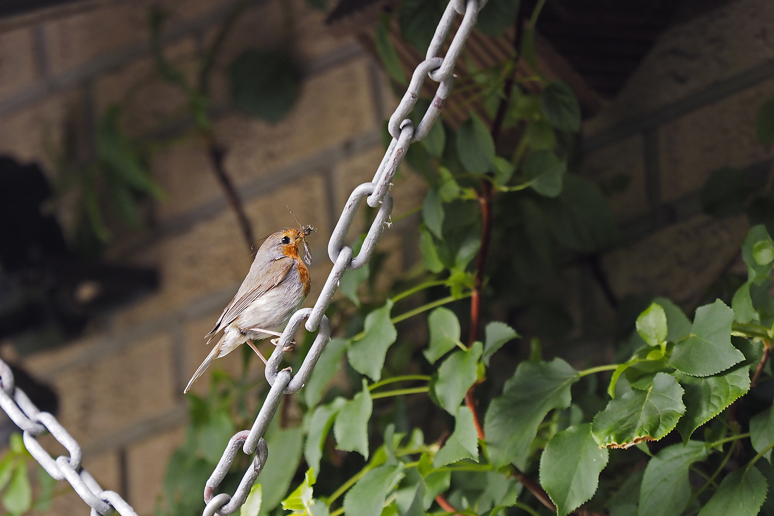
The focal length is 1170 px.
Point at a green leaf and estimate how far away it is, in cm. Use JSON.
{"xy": [525, 407], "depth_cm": 86.7}
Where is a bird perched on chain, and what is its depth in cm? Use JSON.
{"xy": [265, 296], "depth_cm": 68.3}
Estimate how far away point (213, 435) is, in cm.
109.9
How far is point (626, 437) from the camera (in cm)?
77.4
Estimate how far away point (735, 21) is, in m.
1.150
